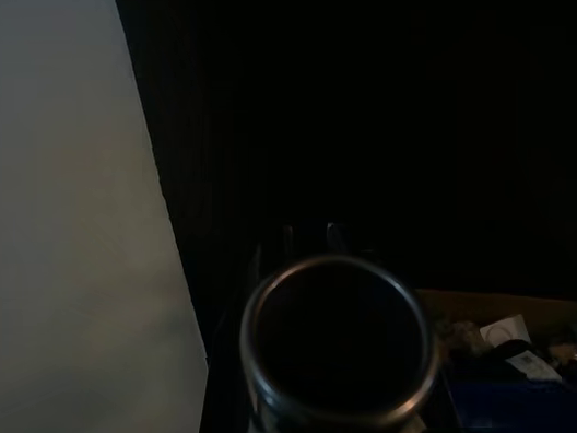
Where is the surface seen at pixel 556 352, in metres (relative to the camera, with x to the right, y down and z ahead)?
(0.436, 0.221, 0.715)

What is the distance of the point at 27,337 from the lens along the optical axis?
0.447 meters

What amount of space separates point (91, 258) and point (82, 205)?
0.061 m

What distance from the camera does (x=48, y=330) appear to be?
0.446 m

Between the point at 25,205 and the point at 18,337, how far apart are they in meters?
0.172

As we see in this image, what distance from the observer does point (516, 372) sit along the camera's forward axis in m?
0.655

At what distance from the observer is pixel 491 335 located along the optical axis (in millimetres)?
725

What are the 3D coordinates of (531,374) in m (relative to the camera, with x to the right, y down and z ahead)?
(0.358, 0.232, 0.648)

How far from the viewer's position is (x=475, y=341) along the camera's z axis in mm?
716

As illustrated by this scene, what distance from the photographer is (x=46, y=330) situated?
445 millimetres

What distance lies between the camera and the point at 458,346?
2.340 ft

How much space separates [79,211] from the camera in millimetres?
366

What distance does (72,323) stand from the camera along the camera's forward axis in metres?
0.444

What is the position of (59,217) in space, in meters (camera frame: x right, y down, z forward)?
(-0.194, 0.000, 0.367)
